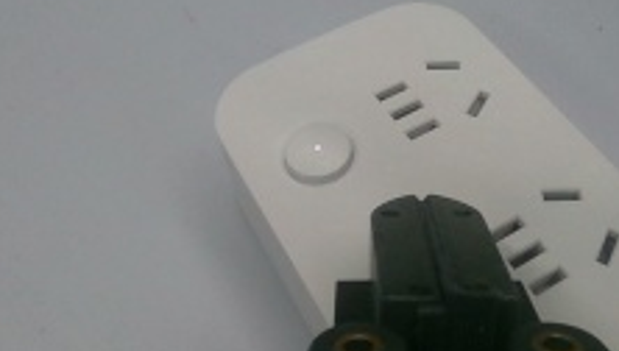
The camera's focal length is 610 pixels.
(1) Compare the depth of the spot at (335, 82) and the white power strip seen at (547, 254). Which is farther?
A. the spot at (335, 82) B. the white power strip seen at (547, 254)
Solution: A
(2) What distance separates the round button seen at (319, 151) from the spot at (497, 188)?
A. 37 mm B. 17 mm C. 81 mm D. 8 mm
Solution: A
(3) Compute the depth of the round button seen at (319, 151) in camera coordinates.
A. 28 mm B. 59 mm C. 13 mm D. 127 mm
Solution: D
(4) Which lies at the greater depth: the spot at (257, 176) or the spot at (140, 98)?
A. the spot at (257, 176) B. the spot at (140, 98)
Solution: B
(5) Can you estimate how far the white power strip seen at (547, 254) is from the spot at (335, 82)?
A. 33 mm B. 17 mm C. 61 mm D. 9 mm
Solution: C
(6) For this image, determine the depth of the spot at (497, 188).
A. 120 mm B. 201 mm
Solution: A
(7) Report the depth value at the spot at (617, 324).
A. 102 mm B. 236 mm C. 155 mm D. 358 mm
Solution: A
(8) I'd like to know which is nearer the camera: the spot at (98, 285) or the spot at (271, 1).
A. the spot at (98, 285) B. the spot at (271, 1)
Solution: A
